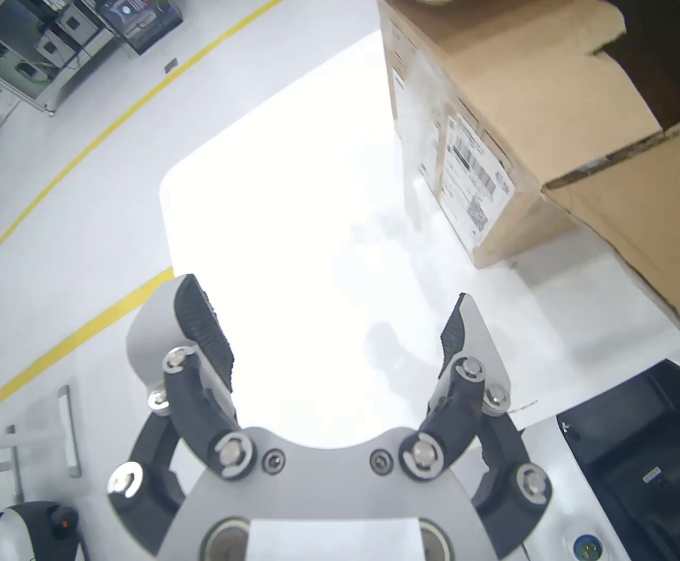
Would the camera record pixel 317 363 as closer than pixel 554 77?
No

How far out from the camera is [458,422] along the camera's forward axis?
68 millimetres

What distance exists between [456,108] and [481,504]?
0.748 ft

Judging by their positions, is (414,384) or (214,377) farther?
(414,384)

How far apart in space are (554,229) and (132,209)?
6.160 ft

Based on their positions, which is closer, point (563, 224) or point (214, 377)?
point (214, 377)

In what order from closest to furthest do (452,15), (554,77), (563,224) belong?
(554,77), (452,15), (563,224)

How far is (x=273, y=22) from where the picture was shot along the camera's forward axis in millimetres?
1486

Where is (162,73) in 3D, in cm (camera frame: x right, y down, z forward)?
(-121.9, -152.2, 171.2)

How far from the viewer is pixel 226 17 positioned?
1.654m

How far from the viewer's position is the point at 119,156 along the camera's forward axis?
1613 millimetres

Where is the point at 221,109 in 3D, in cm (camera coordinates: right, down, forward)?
(-63.1, -100.1, 141.7)

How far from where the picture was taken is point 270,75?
4.497ft

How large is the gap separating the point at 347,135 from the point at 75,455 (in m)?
1.876

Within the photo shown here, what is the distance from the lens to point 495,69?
0.519 ft

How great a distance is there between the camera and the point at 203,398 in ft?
0.236

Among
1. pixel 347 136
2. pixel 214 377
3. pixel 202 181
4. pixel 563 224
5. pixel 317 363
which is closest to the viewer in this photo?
pixel 214 377

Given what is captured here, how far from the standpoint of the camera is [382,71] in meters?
0.384

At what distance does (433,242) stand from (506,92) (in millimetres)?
169

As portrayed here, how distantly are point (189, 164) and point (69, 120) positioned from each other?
2829mm

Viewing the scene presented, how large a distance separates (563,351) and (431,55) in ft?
0.960

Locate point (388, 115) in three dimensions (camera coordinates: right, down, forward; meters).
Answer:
(0.084, -0.246, 0.364)

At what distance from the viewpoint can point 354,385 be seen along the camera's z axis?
295 mm
